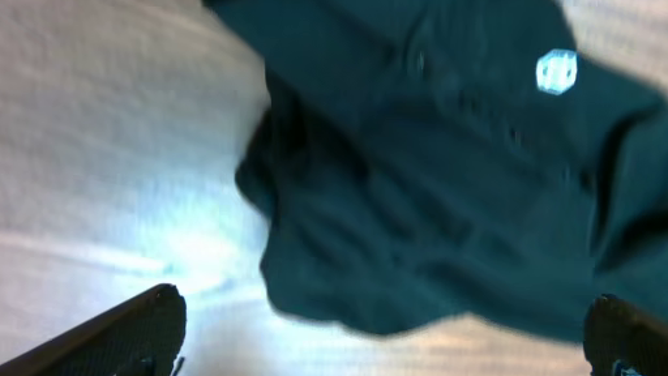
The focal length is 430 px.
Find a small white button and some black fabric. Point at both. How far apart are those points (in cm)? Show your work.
Small white button: pixel (559, 62), depth ≈ 25.6 cm
Black fabric: pixel (462, 192), depth ≈ 25.3 cm
Difference in the image plane ≈ 9.8 cm
Depth difference = 25.6 - 25.3 = 0.3 cm
Distance = √(difference in the image plane² + depth difference²) = √(9.8² + 0.3²) = 9.8 cm
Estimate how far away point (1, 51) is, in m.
0.206
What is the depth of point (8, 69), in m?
0.210
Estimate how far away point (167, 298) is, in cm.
8.9
